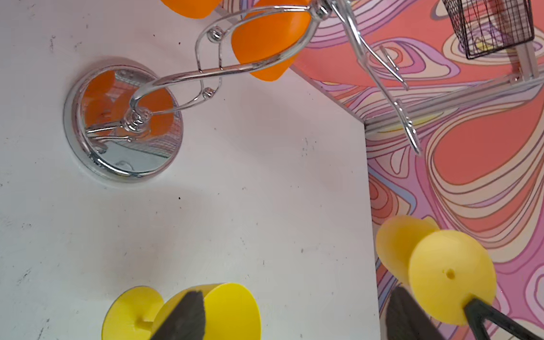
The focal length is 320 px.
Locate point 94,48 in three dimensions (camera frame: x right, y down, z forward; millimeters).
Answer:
(-233, -151, 423)

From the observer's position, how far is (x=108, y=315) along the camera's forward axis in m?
0.395

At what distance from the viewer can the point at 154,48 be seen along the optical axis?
49.0 cm

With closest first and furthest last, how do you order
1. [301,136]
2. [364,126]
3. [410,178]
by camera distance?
1. [301,136]
2. [410,178]
3. [364,126]

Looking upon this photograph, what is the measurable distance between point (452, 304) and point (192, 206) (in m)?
0.349

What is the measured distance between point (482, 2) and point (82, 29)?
0.687 meters

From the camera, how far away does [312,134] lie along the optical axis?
2.523ft

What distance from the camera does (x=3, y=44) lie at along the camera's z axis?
1.160ft

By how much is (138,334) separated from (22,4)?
384 mm

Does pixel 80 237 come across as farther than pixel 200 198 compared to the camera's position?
No

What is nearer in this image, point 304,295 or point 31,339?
point 31,339

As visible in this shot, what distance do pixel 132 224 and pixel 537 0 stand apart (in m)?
0.811

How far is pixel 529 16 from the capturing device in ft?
1.292

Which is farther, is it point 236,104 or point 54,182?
point 236,104

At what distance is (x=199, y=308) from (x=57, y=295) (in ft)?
1.121

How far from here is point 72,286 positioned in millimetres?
375

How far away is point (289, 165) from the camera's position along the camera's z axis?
68.6cm

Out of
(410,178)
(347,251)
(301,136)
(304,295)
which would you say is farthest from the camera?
(410,178)

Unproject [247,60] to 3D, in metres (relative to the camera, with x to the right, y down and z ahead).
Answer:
(-0.029, -0.128, 0.390)

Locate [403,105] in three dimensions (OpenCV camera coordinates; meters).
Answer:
(0.407, -0.188, 0.955)

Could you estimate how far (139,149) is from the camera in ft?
1.416

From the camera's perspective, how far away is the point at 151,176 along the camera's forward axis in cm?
45.5

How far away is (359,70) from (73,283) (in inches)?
28.13
